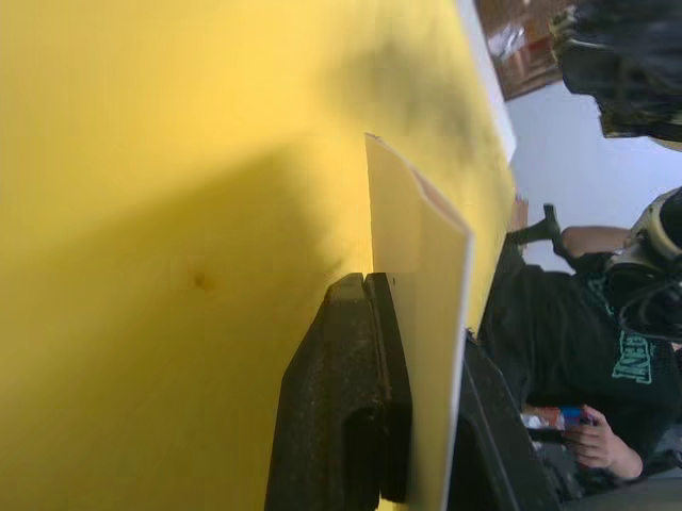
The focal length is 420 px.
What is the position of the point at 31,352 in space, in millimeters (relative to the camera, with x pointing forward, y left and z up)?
(61, 44, -15)

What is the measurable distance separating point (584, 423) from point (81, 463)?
1.063 metres

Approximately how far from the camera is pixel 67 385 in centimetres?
6.4

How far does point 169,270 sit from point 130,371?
0.019 metres

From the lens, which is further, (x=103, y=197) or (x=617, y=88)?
(x=617, y=88)

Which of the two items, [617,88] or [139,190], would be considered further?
[617,88]

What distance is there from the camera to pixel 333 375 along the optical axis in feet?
0.204

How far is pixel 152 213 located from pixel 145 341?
0.024 m

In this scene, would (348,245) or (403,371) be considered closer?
(403,371)

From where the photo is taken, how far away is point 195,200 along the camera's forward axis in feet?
0.291

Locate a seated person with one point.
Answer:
(575,350)

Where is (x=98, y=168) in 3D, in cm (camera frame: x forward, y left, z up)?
(7.4, 4.2, 1.4)

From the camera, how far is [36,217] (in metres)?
0.065

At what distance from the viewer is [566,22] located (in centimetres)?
11.1

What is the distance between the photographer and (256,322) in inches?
3.71

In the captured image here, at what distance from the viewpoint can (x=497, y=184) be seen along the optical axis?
324 millimetres

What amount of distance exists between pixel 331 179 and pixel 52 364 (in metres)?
0.091

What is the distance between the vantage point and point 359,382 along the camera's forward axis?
61 mm
